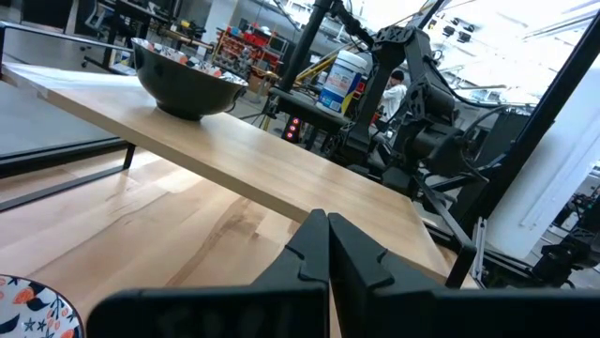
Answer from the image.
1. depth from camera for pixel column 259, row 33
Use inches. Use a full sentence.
In this image, the depth of pixel column 259, row 33 is roughly 144.6in.
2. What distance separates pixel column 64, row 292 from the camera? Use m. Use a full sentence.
Along the camera's viewing axis, pixel column 64, row 292 is 0.279m out.
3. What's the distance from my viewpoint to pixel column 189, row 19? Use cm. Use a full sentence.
Along the camera's viewing axis, pixel column 189, row 19 is 375.4cm out.
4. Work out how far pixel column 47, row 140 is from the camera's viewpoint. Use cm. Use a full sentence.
Pixel column 47, row 140 lies at roughly 47.2cm from the camera.
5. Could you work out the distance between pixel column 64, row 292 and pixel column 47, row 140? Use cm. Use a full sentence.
A straight line from pixel column 64, row 292 to pixel column 47, row 140 would be 30.9cm long.
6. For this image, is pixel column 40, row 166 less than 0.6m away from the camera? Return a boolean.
True
